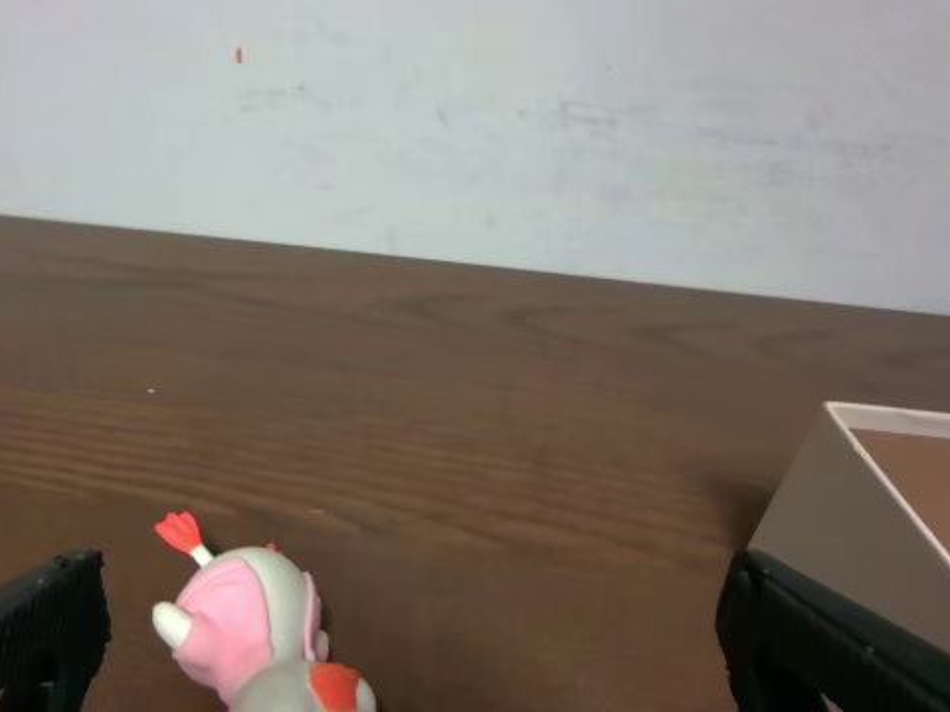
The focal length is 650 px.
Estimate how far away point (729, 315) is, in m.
0.562
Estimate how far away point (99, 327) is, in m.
0.468
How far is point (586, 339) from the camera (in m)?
0.505
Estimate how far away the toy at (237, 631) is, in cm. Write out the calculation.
Real size: about 5.3 cm
Opposite edges: (178, 663), (316, 589)
Size in pixels = sqrt((316 - 178)^2 + (663 - 589)^2) = 157 px
Distance from the camera = focal length * real size / size in pixels = 650 * 5.3 / 157 = 21.9 cm
